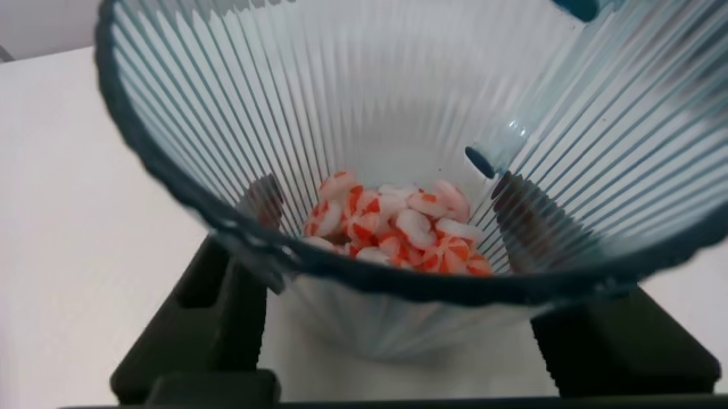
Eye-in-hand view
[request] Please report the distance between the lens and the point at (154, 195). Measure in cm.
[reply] about 15.8 centimetres
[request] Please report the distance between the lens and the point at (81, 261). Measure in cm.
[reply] about 14.4 centimetres
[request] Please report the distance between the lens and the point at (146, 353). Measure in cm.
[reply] about 6.6 centimetres
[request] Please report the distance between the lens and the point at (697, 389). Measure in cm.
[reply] about 6.2 centimetres
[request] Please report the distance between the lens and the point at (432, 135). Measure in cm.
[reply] about 15.3 centimetres
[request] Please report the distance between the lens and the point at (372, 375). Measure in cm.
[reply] about 12.3 centimetres
